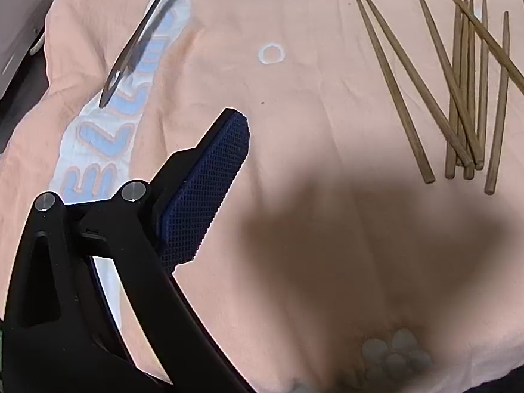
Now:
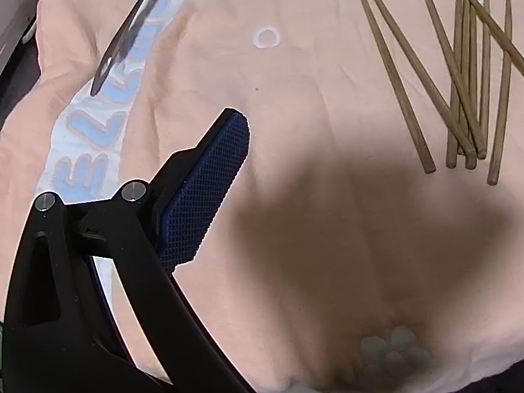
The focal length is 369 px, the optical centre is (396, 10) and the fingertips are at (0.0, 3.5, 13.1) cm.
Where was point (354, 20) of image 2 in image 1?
[356, 36]
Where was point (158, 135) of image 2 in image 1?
[166, 146]
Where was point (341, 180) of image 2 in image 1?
[344, 191]
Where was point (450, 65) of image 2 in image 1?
[449, 80]
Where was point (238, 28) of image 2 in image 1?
[243, 44]
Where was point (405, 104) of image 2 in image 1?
[405, 117]
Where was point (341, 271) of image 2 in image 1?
[344, 277]
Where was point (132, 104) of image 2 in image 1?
[140, 116]
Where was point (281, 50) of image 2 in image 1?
[285, 65]
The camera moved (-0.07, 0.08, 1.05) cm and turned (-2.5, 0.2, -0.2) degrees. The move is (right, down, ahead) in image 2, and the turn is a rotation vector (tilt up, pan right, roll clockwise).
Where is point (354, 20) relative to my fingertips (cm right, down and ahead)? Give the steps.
Match in image 1: (356, 36)
Lens distortion: small
Without the rotation = (356, 36) rotated by (2.5, -0.2, 0.2) degrees = (355, 20)
Parallax in x = 355 - 354 = 1 px, too small to triangulate
Estimated depth ≈ 35.3 cm
Right of the camera = (x - centre x) · depth / focal length = (354 - 396) · 35.3 / 369 = -4.0 cm
Down from the camera = (y - centre y) · depth / focal length = (20 - 10) · 35.3 / 369 = 1.0 cm
Offset = (right, down, depth) - fingertips = (-4.0, 1.0, 35.3) - (0.0, 3.5, 13.1) = (-4.0, -2.5, 22.2) cm
Would the fingertips close on that exact spot? no
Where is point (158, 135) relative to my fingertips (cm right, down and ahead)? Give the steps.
Match in image 1: (166, 146)
Lens distortion: too large to triangulate
Estimated depth ≈ 22.1 cm
Right of the camera ≈ -17.7 cm
Down from the camera ≈ 9.3 cm
Offset = (right, down, depth) - fingertips = (-17.7, 9.3, 22.1) - (0.0, 3.5, 13.1) = (-17.7, 5.8, 9.0) cm
Would the fingertips close on that exact spot? no
